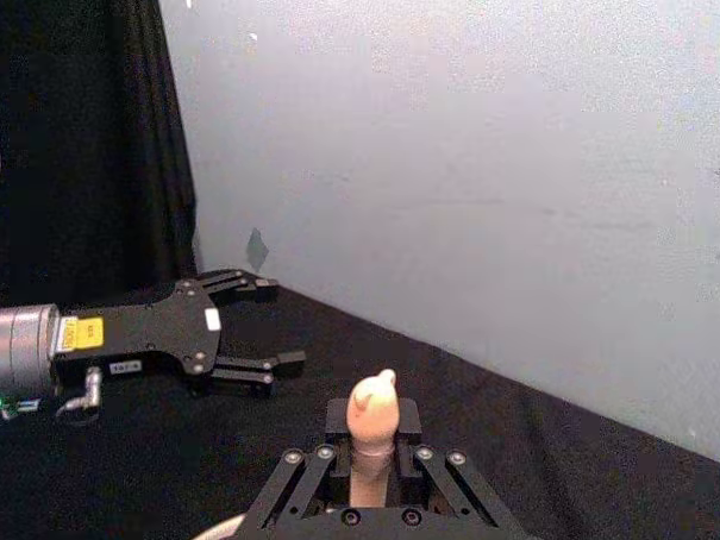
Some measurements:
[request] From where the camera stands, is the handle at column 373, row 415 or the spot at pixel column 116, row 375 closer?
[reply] It looks like the handle at column 373, row 415 is nearer.
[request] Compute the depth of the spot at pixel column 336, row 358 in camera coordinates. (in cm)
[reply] The spot at pixel column 336, row 358 sits about 53.2 cm away.
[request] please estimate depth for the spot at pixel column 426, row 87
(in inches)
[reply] I'd say 18.8 in.
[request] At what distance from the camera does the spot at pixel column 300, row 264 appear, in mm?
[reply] I'd estimate 715 mm.
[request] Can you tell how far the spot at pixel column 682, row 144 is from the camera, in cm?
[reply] I'd estimate 33.9 cm.
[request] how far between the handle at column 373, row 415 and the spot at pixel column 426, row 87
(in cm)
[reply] About 41.6 cm, straight-line.
